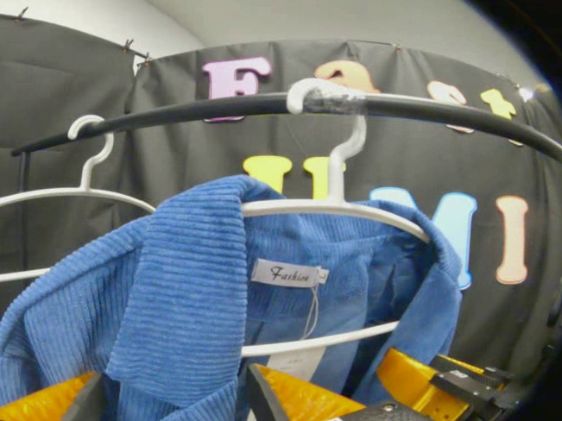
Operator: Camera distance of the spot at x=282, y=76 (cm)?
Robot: 95.1
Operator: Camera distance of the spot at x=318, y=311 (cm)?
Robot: 18.6
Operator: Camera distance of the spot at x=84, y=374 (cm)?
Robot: 8.9
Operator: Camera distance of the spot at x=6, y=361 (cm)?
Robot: 7.0
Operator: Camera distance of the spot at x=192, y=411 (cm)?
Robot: 9.4
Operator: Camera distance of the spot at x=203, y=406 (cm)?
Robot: 9.7
